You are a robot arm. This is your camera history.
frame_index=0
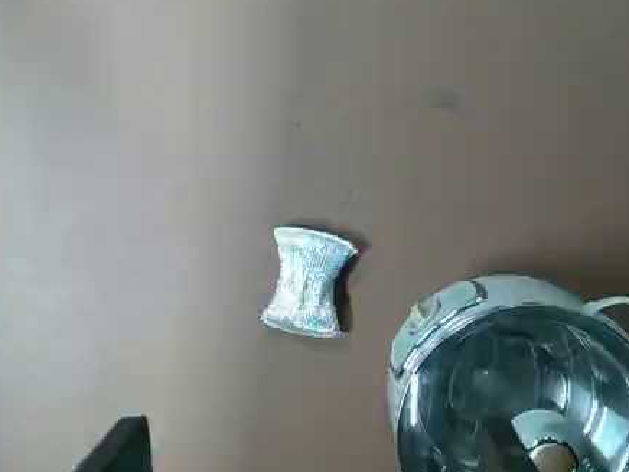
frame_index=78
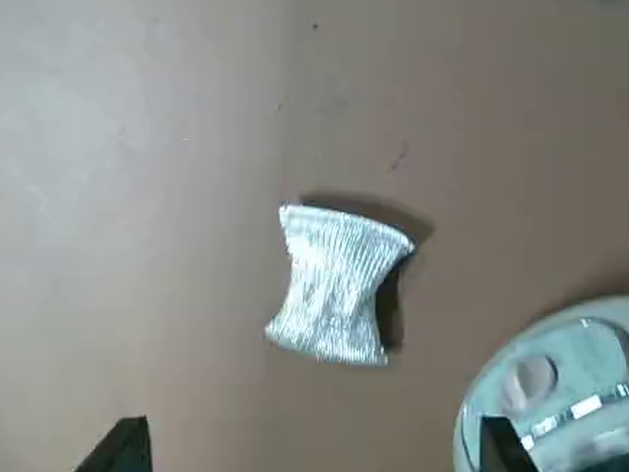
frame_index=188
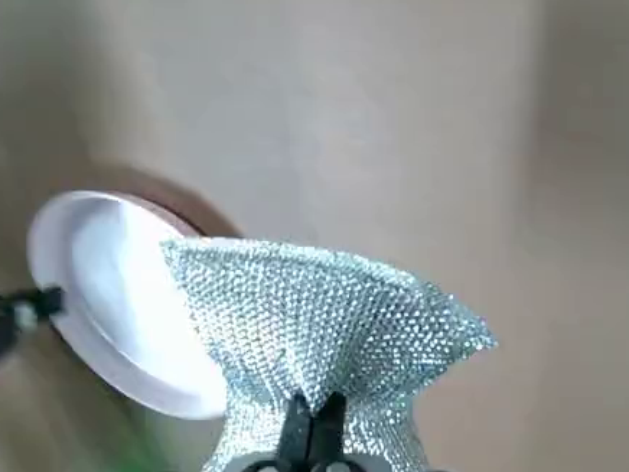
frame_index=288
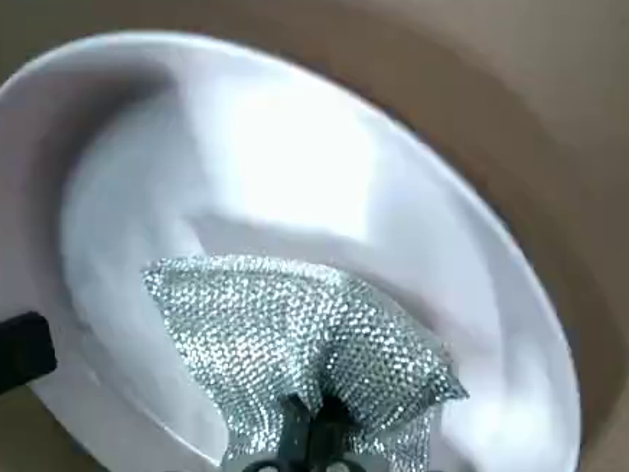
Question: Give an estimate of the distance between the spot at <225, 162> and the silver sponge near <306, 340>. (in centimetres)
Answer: About 5.0 cm.

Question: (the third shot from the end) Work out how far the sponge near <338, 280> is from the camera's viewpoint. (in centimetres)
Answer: The depth is 39.5 cm.

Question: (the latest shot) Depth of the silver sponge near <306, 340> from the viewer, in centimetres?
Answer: The camera is 14.3 cm from the silver sponge near <306, 340>.

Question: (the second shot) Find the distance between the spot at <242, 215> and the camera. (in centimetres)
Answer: Roughly 40.4 cm.

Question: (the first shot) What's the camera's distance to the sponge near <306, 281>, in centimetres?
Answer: Around 62.6 cm.

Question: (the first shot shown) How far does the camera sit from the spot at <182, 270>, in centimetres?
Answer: Maybe 65.3 cm.

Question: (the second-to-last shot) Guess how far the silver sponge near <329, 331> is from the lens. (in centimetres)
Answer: The silver sponge near <329, 331> sits about 14.4 cm away.

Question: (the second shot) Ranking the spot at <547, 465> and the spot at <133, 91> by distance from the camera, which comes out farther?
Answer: Farther: the spot at <133, 91>

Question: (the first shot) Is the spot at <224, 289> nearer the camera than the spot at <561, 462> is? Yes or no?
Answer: no

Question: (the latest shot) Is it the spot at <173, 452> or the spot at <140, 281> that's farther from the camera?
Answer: The spot at <173, 452>, I'd say.

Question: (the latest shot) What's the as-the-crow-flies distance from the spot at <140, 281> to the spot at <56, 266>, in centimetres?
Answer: Approximately 3.3 cm.

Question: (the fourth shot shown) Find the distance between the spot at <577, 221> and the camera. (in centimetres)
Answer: The spot at <577, 221> sits about 11.5 cm away.

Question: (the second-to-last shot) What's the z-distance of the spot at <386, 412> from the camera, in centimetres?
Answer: Maybe 15.3 cm.

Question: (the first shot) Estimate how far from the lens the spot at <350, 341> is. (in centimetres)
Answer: Somewhere near 63.9 cm.

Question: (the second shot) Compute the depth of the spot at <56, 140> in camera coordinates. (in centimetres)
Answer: 40.8 cm, roughly.

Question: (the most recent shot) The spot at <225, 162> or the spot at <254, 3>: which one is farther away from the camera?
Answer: That's the spot at <225, 162>.

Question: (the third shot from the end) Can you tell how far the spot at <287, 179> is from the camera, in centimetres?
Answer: That's 38.7 cm.

